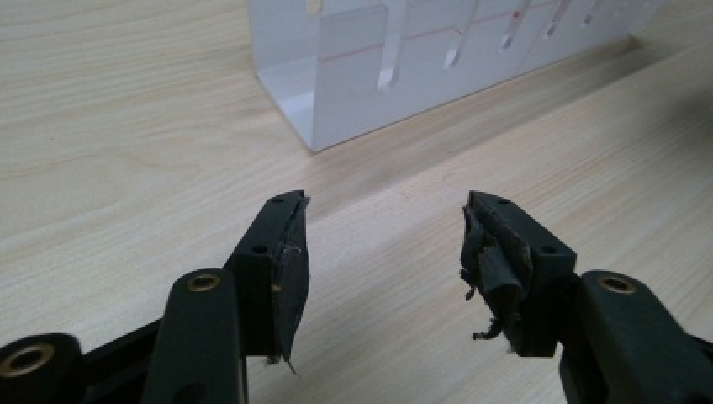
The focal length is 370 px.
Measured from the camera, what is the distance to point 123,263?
0.14 metres

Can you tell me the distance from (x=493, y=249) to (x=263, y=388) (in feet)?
0.29

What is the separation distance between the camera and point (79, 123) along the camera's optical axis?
6.78 inches

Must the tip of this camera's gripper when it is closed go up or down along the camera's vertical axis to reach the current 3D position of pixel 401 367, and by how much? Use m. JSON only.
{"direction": "down", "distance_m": 0.054}

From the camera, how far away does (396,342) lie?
0.449 ft

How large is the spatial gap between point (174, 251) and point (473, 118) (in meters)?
0.17

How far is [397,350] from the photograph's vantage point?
135 millimetres

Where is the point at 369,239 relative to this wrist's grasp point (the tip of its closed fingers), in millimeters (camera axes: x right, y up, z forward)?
(-4, -10, 48)

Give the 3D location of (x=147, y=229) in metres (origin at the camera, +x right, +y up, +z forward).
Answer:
(-0.085, -0.012, 0.148)

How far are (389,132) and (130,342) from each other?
6.33 inches

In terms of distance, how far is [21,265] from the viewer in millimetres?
132

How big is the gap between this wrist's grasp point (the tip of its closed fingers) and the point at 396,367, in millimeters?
57

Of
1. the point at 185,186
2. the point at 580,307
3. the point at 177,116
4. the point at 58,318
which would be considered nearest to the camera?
the point at 580,307

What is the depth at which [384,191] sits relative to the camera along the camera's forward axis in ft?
0.58

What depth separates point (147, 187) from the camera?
6.24 inches

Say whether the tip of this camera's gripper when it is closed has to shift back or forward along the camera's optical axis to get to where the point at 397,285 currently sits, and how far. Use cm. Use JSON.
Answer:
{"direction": "forward", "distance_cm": 3.8}

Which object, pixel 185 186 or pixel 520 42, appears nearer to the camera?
pixel 185 186

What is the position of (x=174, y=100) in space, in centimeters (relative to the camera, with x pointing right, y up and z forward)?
(-9.5, 5.3, 19.0)

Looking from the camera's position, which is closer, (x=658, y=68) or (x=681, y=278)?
(x=681, y=278)

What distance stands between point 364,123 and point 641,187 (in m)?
0.16

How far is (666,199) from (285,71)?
22.8 centimetres

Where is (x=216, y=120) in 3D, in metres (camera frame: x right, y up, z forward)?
(-0.071, 0.042, 0.187)

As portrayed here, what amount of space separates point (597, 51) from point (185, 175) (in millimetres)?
312

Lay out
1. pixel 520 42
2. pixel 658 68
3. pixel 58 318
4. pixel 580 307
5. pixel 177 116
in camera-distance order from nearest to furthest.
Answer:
pixel 580 307, pixel 58 318, pixel 177 116, pixel 520 42, pixel 658 68

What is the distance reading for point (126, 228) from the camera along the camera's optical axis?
0.481 ft

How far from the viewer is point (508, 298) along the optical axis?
77 mm

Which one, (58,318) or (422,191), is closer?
(58,318)
